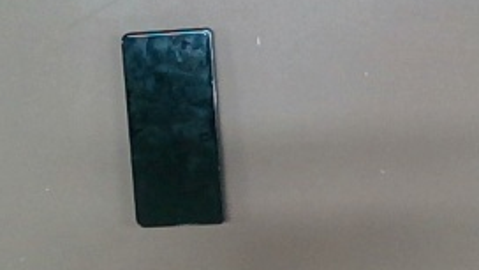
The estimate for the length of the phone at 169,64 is 0.157 metres.
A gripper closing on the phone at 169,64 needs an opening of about 0.071 metres.
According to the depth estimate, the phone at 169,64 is 0.539 metres from the camera.
